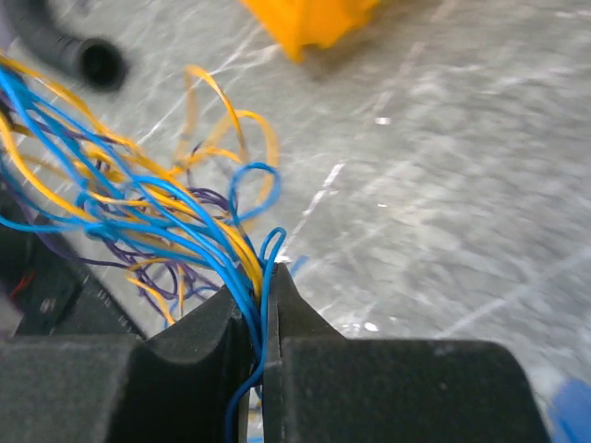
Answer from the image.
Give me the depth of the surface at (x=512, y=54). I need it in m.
0.257 metres
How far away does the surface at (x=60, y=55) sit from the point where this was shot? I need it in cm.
38.7 centimetres
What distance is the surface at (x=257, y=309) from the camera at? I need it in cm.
10.7 centimetres
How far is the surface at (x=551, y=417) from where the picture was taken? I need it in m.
0.220 metres
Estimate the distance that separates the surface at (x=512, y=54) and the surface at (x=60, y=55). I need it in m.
0.399 metres
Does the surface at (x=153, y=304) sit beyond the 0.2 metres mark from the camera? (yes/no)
yes
